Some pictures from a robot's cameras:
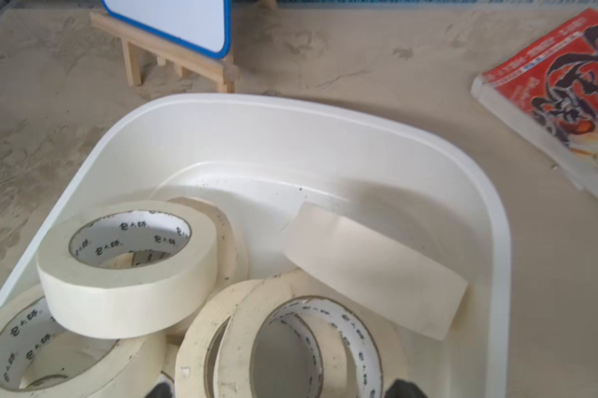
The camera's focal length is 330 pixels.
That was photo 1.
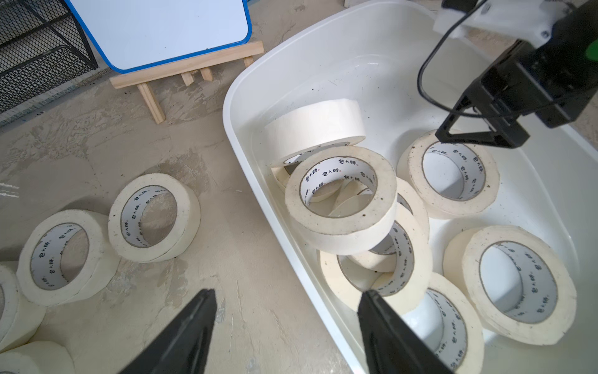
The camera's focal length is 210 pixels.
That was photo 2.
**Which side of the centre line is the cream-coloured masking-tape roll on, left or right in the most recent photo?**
left

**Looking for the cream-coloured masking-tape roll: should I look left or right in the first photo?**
right

